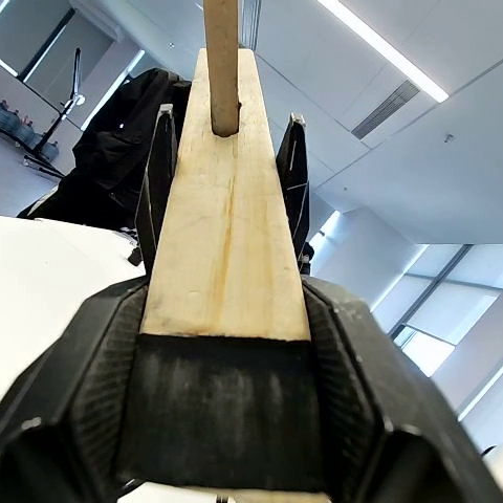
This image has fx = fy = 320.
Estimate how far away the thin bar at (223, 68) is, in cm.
11.4
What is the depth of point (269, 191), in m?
0.106
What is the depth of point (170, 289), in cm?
8.1
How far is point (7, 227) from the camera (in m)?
0.694
